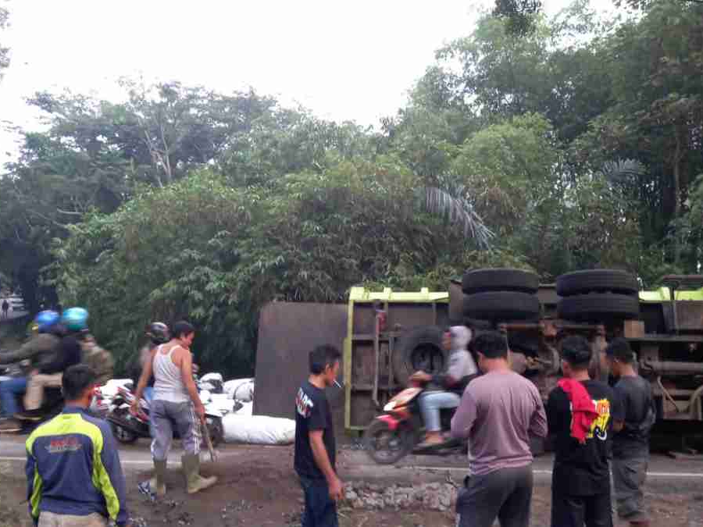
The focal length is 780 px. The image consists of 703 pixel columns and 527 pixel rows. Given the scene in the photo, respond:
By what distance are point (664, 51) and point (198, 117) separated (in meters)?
16.6

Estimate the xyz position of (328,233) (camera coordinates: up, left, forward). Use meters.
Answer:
(0.53, 0.40, 13.39)

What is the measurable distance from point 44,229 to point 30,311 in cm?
556

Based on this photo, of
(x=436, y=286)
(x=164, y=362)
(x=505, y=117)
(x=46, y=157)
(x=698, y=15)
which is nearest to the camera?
(x=164, y=362)

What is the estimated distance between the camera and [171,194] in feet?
49.0

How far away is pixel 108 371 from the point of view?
9.00m

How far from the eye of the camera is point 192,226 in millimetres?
14850

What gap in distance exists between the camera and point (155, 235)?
15.1 metres

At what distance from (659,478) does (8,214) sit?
23.9 meters

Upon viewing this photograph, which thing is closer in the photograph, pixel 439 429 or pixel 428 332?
pixel 439 429

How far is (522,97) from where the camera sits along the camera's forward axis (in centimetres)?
2265

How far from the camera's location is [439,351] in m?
10.2

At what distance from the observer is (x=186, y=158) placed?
2750cm

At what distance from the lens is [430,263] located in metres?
14.0

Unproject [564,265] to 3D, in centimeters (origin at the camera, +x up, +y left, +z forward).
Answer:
(-3, -405, 1471)

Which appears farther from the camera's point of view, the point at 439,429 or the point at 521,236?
the point at 521,236

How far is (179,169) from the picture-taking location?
26.8 metres

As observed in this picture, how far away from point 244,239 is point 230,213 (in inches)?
23.8

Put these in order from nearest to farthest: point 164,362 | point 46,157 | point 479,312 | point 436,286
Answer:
point 164,362 < point 479,312 < point 436,286 < point 46,157

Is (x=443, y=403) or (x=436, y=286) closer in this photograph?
(x=443, y=403)

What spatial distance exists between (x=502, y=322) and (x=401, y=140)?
7480mm

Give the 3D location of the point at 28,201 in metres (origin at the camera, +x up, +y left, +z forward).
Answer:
(2.09, 10.94, 26.33)

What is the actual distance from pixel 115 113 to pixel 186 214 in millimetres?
14132
